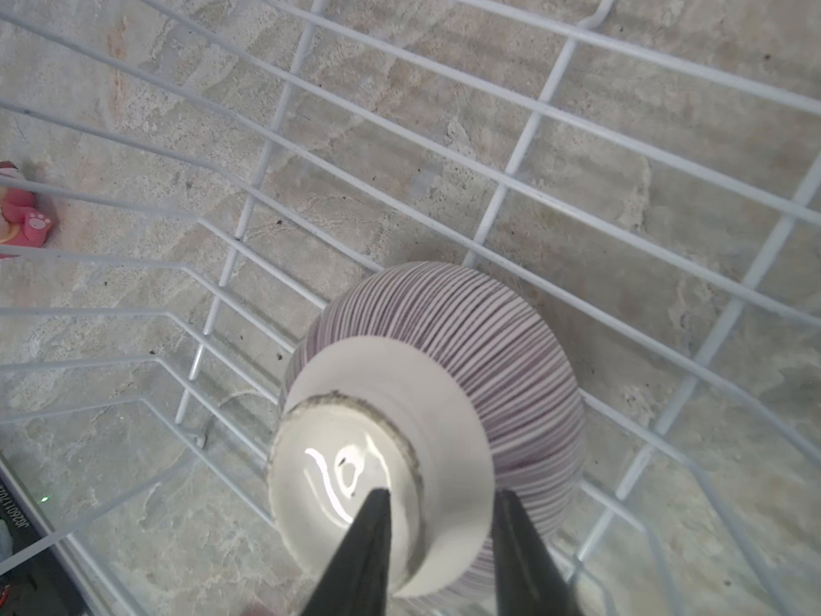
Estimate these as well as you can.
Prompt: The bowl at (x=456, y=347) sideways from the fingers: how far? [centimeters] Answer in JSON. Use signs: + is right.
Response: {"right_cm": 0.6}

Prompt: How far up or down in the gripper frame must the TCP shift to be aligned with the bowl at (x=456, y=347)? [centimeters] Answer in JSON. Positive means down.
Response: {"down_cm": -2.3}

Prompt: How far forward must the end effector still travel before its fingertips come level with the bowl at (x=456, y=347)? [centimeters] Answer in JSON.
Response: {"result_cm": 3.0}

